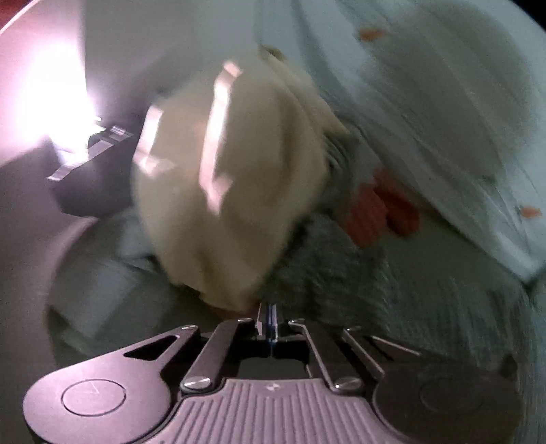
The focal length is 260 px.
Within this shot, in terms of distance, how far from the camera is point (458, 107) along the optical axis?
0.34 meters

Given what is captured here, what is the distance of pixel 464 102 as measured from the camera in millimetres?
324

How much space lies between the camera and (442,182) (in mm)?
424

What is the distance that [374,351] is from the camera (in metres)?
0.07

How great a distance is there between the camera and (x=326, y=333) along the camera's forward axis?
0.09 m

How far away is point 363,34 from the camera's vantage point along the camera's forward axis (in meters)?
0.36

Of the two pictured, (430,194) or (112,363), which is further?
(430,194)

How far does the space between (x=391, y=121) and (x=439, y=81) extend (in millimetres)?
141

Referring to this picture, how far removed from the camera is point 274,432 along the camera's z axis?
0.139 feet

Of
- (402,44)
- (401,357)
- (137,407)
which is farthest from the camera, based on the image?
(402,44)

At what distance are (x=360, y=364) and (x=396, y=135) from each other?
496 mm

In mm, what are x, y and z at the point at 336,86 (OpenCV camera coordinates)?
(131, -329, 453)

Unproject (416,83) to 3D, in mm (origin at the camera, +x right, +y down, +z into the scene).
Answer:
(273, -307, 361)

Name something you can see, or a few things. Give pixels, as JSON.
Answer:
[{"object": "cream garment", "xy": [235, 191]}]

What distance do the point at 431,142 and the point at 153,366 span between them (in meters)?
0.54

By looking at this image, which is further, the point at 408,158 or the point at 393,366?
the point at 408,158

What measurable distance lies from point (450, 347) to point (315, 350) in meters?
0.32

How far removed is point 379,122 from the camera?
444 mm
